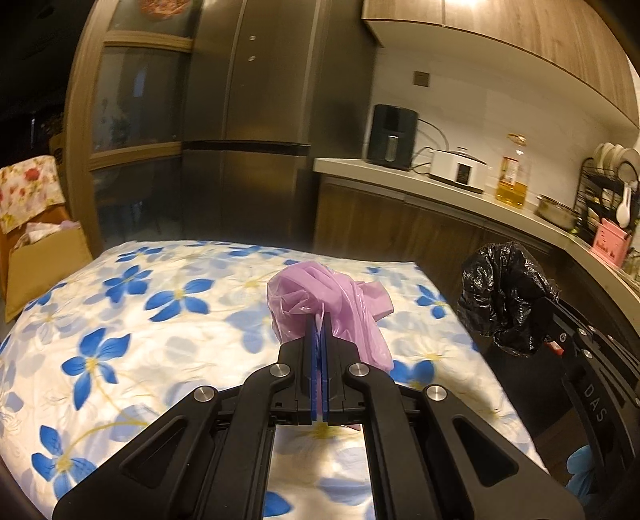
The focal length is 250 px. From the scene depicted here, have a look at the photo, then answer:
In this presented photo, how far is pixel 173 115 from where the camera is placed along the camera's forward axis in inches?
38.37

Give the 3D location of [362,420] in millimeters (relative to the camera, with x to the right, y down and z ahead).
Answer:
(14, 51, 67)

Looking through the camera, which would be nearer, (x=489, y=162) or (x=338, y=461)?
(x=338, y=461)

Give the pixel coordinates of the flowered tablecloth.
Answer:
(119, 319)

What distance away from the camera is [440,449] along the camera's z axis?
4.6cm

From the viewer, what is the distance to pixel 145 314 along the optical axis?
0.850 feet

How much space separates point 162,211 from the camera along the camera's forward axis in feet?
3.70

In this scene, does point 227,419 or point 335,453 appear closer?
point 227,419

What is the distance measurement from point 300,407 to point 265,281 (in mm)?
321

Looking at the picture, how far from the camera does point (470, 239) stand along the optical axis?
0.72 m

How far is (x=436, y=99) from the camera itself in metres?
1.00

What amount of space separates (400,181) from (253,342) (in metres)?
0.70

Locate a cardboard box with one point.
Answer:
(45,259)

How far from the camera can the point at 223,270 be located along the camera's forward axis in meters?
0.39

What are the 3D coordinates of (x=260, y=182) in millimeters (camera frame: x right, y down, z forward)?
(-212, -293, 862)

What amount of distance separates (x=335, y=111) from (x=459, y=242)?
2.278 feet

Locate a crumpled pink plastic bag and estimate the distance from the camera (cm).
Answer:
(327, 304), 12.5 cm

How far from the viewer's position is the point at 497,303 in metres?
0.14

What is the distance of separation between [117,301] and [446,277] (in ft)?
3.02

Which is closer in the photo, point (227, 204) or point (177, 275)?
point (177, 275)
